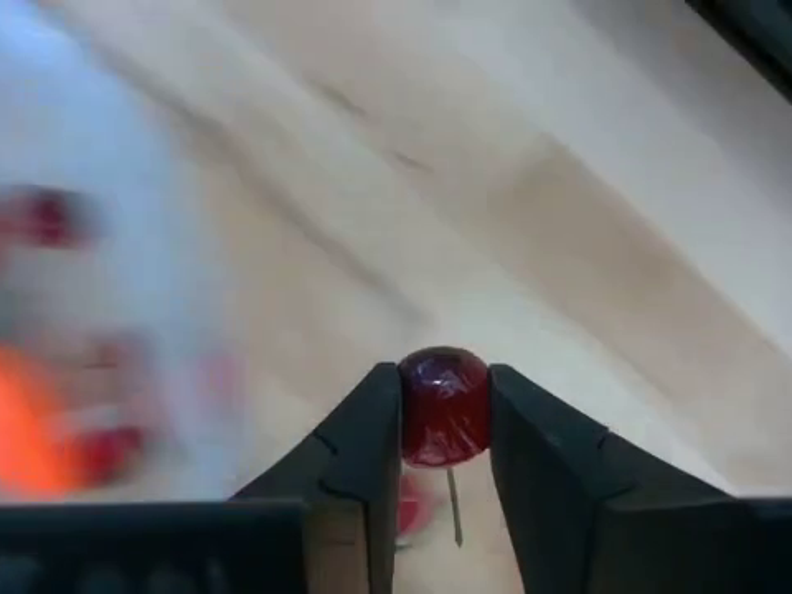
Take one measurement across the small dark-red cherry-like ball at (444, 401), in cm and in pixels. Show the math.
Real size ≈ 2.2 cm
Edge pixels: (442, 346), (447, 467)
Size in pixels = √((447 - 442)² + (467 - 346)²) = 121 px
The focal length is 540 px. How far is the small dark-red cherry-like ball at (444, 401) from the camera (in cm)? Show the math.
Distance from the camera = focal length · real size / size in pixels = 540 · 2.2 / 121 = 9.8 cm
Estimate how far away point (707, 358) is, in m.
0.18
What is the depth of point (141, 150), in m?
0.19
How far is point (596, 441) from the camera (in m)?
0.07
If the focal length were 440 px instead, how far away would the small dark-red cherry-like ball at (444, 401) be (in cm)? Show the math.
Distance from the camera = focal length · real size / size in pixels = 440 · 2.2 / 121 = 8.0 cm
